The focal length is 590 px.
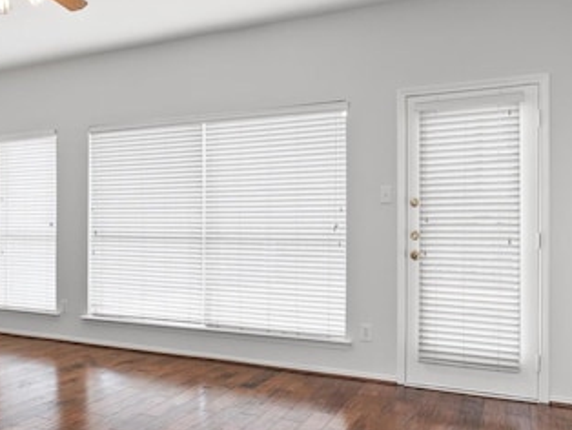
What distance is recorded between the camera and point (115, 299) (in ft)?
17.9

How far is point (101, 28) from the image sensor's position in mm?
4800

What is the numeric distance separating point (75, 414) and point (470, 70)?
348 cm

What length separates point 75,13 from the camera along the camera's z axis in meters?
4.46

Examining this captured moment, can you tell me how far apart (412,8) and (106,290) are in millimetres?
3546

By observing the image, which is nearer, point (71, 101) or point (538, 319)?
point (538, 319)

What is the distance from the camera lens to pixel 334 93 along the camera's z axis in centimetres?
474

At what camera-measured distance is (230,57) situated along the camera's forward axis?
505 centimetres

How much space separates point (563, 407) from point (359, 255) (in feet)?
5.19

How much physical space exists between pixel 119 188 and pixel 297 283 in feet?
6.42

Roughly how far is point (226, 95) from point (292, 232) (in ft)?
4.25

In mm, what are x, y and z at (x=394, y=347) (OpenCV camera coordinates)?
(751, 963, 4511)

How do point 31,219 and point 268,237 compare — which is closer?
point 268,237

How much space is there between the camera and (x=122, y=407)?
3.61 m

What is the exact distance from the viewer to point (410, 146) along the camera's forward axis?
4515 millimetres

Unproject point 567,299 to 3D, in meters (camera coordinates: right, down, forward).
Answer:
(1.75, 0.55, 4.18)

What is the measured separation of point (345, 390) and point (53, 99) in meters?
3.93

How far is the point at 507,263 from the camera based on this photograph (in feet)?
14.0

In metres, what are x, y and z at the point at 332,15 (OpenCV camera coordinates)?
(0.32, -1.54, 4.76)

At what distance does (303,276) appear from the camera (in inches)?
188
